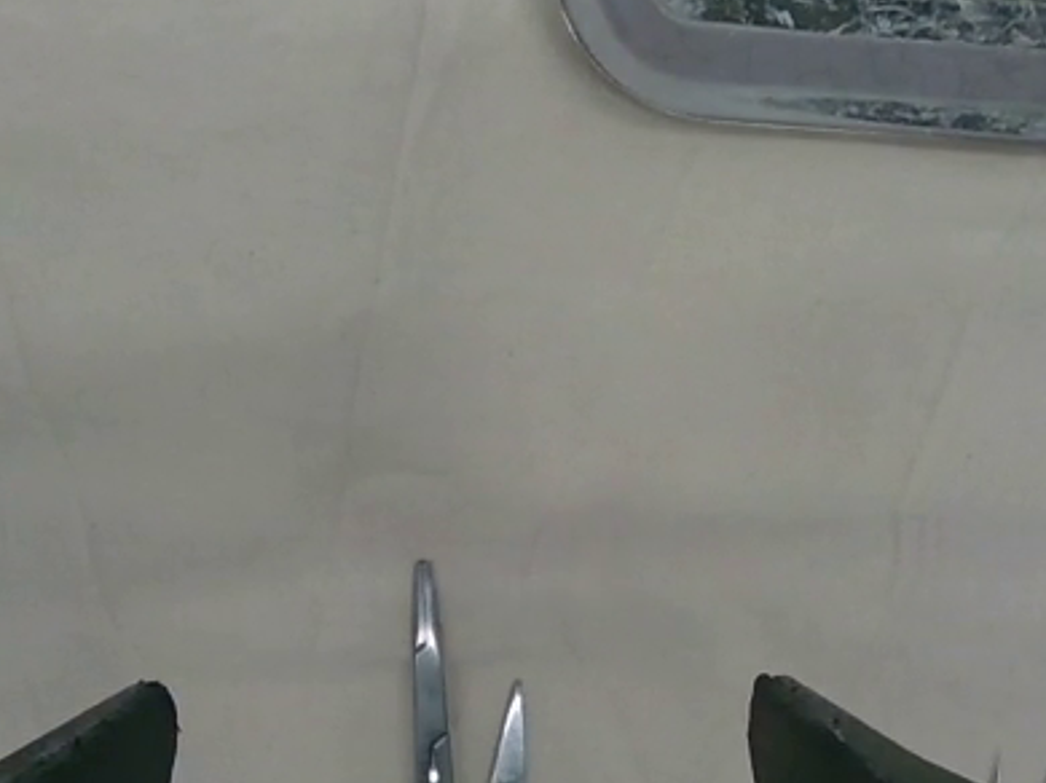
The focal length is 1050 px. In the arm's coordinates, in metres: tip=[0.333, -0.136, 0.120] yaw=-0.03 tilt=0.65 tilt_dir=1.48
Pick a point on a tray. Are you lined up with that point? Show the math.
Tray: at (934, 33)
Where the gripper would land, going straight down: (461, 542)
Error right in the picture ≈ 0.107 m
Error up in the picture ≈ 0.116 m
Picture right, in the arm's axes = (cos(yaw), sin(yaw)) = (cos(-0.03), sin(-0.03)) = (1.000, -0.030)
Picture up, in the arm's axes = (-sin(yaw), cos(yaw)) = (0.030, 1.000)
Move = error right × picture right + error up × picture up = 0.107 × (1.000, -0.030) + 0.116 × (0.030, 1.000) = (0.110, 0.113) m
Goal = tip + move = (0.333, -0.136) + (0.110, 0.113) = (0.443, -0.023) m
Length of the move = √(0.110² + 0.113²) = 0.158 m
Lined up (within 0.02 m)? 0.158 ≥ 0.02, so no
